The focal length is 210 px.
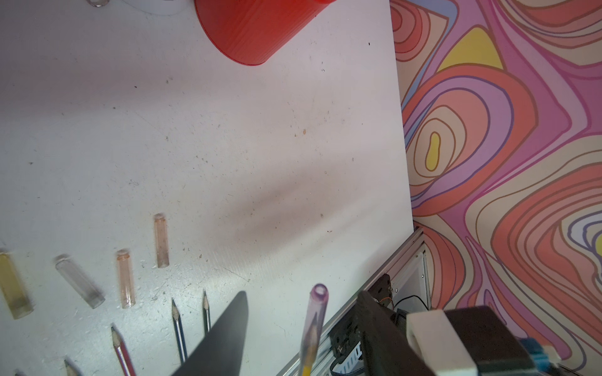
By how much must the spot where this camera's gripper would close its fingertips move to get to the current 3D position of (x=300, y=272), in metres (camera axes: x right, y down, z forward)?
(-0.002, 0.082, 0.246)

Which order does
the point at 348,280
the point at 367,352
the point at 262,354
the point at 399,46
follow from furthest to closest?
the point at 399,46
the point at 348,280
the point at 262,354
the point at 367,352

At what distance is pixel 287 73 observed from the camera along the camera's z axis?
1.017 feet

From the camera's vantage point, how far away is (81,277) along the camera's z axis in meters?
0.185

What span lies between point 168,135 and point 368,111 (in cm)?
36.3

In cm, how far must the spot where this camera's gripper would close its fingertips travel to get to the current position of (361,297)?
2.6

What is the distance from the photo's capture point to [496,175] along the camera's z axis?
455 mm

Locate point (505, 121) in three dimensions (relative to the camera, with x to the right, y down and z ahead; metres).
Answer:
(0.408, -0.118, 0.421)

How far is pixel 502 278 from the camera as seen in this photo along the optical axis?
1.648 feet

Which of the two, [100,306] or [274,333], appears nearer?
[100,306]

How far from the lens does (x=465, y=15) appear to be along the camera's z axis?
423mm

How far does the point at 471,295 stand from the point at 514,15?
607mm

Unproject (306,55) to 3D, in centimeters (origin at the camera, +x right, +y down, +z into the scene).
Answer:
(0.7, -19.0, 33.0)

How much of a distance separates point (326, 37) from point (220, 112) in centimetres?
23.0

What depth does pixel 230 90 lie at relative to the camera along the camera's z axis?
0.850 ft

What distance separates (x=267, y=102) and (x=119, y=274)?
243 mm

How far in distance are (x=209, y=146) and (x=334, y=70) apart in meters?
0.253

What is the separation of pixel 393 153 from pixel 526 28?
0.948 ft

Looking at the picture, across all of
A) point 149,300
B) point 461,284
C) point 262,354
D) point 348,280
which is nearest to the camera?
point 149,300

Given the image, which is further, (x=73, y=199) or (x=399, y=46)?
(x=399, y=46)

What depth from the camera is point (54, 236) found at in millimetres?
175

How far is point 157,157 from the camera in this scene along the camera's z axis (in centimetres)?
21.6

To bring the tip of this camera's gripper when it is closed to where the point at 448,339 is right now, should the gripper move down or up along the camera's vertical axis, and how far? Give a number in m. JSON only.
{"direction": "down", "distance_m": 0.026}

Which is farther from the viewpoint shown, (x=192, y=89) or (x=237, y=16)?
(x=192, y=89)

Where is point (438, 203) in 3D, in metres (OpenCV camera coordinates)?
(0.367, 0.048, 0.566)

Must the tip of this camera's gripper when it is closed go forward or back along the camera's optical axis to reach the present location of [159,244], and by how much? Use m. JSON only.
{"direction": "forward", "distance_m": 0.123}

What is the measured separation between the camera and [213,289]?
0.257 m
